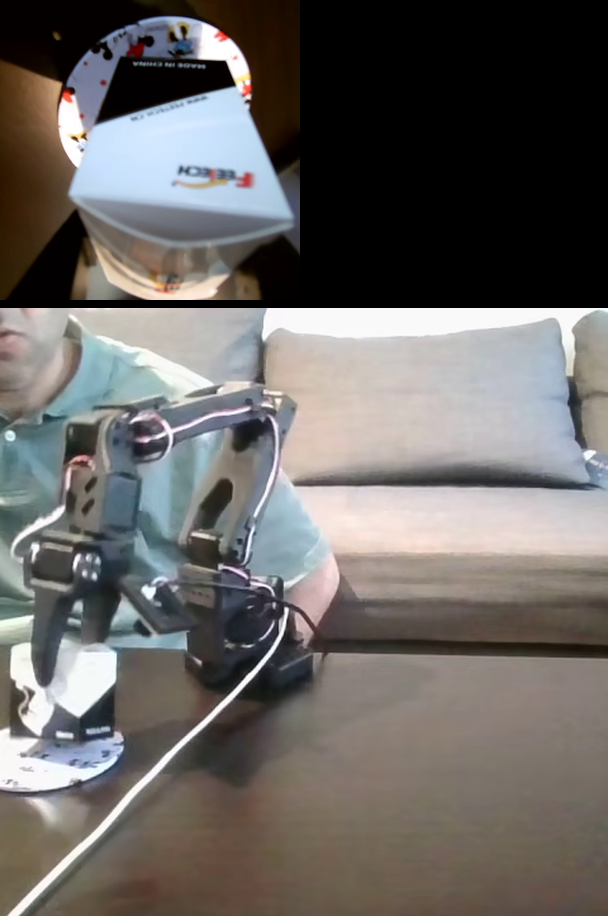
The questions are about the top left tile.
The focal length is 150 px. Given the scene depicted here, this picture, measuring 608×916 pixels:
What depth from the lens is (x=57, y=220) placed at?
19.3cm

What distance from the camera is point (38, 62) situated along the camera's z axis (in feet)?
0.416

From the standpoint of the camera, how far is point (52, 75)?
0.433 ft

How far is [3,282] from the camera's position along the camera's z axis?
213 mm

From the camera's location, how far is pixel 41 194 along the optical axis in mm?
175

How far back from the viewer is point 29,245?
0.198 m

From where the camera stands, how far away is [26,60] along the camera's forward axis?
0.125 metres
